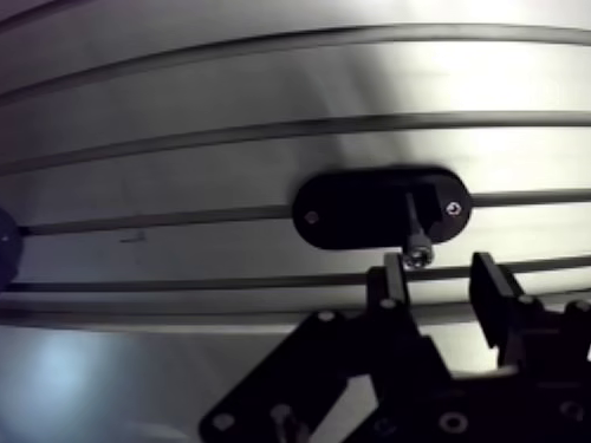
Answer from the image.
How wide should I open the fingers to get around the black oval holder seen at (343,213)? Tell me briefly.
roughly 4.6cm
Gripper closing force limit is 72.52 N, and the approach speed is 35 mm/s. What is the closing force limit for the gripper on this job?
The gripper's closing force limit is 72.52 N.
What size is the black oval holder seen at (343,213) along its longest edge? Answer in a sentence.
My estimate is 10.4cm.
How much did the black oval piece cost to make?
I can't tell what it cost from a photo.
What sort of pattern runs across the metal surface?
Long, roughly parallel dark grooves run across it.
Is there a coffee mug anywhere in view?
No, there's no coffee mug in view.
